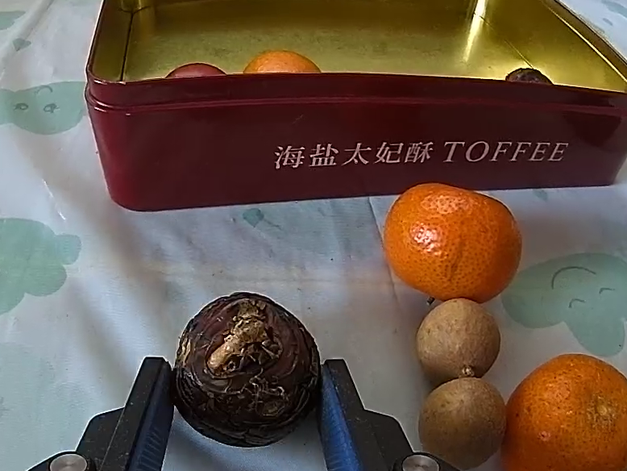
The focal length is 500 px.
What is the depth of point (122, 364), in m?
0.13
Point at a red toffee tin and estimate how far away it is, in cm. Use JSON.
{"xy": [361, 149], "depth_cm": 16.0}
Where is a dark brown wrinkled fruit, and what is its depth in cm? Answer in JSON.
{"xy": [246, 379], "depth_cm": 10.7}
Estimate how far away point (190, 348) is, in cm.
11.5
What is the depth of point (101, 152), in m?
0.16
